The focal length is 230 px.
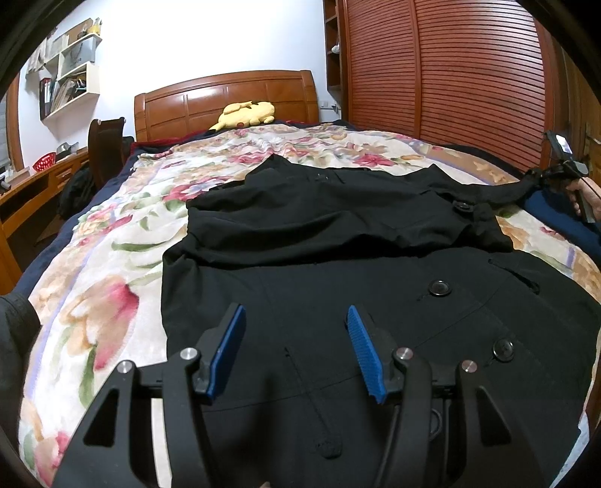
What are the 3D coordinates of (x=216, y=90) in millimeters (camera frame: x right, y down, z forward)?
(-630, -1212, 1373)

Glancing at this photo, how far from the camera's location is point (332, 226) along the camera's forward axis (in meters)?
0.266

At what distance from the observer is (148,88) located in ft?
3.900

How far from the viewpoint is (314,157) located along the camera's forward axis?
684 mm

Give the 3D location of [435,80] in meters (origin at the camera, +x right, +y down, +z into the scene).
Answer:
(0.638, -0.789, 0.715)

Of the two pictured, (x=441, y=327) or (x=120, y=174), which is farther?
(x=120, y=174)

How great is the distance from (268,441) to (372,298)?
0.149 meters

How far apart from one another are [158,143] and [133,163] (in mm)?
247

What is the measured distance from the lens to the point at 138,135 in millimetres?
1276

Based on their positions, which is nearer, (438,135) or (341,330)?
(341,330)

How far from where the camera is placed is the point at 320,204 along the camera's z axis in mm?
314

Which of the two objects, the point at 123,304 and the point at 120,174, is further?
the point at 120,174

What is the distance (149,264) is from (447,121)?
1.175 meters

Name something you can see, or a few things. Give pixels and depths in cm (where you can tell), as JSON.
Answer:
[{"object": "large black coat", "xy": [338, 233], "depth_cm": 25.8}, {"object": "wooden headboard", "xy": [225, 98], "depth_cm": 141.4}, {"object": "floral bedspread", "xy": [113, 240], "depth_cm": 33.1}, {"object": "slatted wooden wardrobe", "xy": [470, 75]}, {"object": "yellow plush toy", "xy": [246, 115], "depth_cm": 136.2}]

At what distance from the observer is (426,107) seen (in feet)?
2.768

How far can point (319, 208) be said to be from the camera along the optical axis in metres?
0.309

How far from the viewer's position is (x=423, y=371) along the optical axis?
0.062m

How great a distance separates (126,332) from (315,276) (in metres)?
0.210
